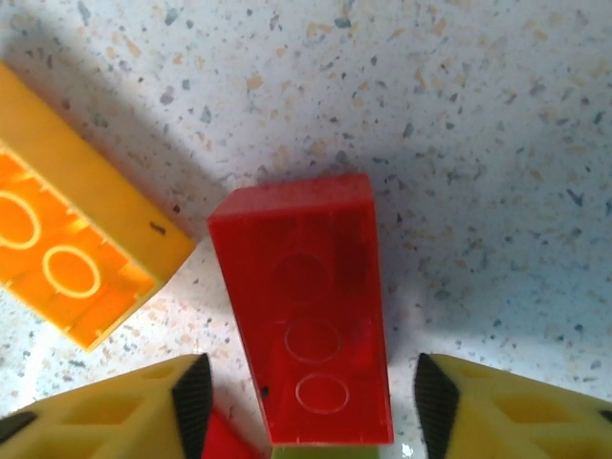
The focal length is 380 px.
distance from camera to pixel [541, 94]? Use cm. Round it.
8 cm.
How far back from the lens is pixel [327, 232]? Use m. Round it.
0.07 m.
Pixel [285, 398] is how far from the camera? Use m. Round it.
0.09 m.
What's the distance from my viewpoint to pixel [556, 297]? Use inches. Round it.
4 in.
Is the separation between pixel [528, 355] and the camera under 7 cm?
No.
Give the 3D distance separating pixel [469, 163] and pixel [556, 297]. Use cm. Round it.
4 cm.
